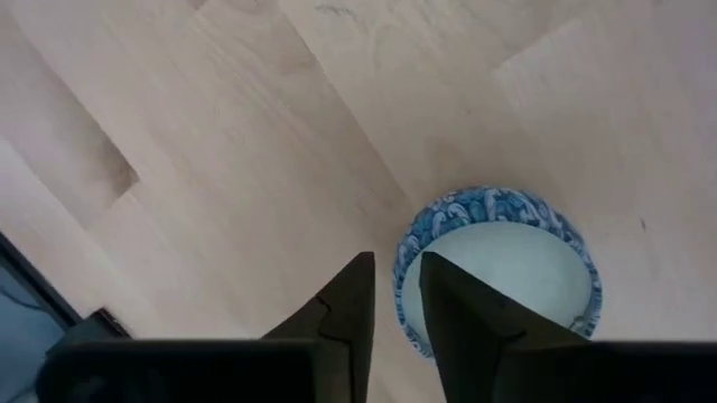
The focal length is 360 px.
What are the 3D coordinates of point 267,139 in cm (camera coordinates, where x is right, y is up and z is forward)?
(-3.6, 2.5, 14.2)

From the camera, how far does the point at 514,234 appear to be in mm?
105

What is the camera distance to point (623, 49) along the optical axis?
0.11 meters

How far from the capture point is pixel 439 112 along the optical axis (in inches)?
5.02

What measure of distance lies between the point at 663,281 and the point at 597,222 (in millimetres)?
34

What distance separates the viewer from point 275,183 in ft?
0.48

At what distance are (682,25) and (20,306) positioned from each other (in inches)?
12.18

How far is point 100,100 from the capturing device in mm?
151

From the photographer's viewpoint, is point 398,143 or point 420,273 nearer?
point 420,273

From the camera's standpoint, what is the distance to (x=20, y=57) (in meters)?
0.15

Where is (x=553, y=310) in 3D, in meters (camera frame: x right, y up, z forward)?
(0.056, -0.031, 0.104)

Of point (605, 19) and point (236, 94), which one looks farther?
point (236, 94)

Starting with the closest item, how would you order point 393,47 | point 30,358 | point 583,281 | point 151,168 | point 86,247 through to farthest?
point 583,281, point 393,47, point 151,168, point 86,247, point 30,358

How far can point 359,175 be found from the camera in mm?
140

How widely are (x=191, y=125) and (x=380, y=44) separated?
0.270ft

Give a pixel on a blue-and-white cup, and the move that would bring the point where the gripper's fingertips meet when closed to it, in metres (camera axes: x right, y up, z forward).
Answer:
(505,269), offset (0.032, -0.001, -0.003)

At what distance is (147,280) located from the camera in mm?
178

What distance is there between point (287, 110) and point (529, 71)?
8.5 cm
